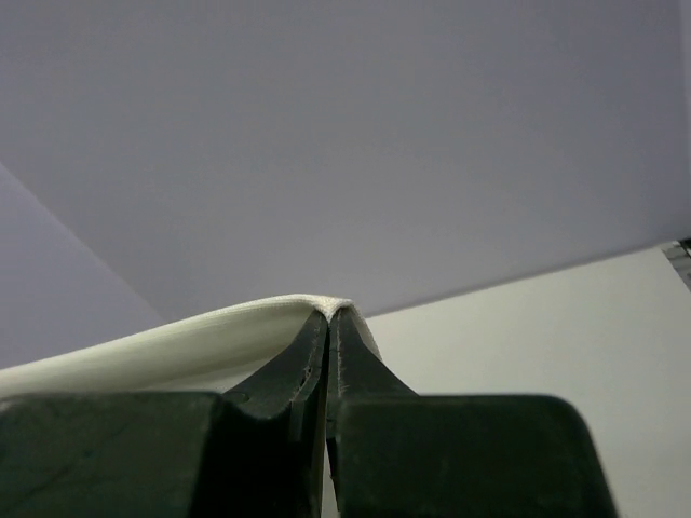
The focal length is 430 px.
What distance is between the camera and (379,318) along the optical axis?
98.7 cm

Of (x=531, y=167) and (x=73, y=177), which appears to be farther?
(x=73, y=177)

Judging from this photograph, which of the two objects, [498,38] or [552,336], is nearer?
[498,38]

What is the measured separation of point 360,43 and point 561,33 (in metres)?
0.29

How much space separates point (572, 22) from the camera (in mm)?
587

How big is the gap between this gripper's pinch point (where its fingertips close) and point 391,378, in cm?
6.5

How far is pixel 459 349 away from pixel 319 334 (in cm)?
74.7

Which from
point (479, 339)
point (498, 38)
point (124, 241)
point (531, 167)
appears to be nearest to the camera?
point (498, 38)

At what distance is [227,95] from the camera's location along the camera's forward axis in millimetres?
724

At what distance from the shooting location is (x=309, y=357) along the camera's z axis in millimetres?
97

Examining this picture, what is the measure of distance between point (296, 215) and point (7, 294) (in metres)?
0.59

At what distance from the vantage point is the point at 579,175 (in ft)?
2.38

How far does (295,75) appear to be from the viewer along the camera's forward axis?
0.69 m

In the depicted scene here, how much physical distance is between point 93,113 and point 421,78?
0.60 meters

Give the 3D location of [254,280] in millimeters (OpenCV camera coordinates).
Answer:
(-219, 42, 1003)

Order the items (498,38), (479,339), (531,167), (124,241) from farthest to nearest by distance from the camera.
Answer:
1. (124,241)
2. (479,339)
3. (531,167)
4. (498,38)

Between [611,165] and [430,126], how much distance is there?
309mm

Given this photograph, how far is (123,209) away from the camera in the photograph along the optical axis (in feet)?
3.04

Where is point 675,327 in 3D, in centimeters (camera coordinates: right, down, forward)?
(50.7, 10.1, 65.2)

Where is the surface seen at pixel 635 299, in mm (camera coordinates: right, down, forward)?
(491, 64, 720)

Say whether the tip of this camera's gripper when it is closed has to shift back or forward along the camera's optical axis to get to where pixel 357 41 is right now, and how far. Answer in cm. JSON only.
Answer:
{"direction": "forward", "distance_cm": 49.3}

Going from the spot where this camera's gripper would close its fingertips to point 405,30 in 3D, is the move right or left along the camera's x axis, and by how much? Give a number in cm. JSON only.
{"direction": "right", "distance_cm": 9.0}

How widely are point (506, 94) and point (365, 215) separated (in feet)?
1.07

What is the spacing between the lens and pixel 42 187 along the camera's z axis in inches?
35.95

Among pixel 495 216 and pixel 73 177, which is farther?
pixel 73 177

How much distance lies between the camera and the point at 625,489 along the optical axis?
52.3 cm

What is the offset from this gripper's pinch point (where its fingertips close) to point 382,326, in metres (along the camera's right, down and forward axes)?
(0.084, 0.126, 0.814)
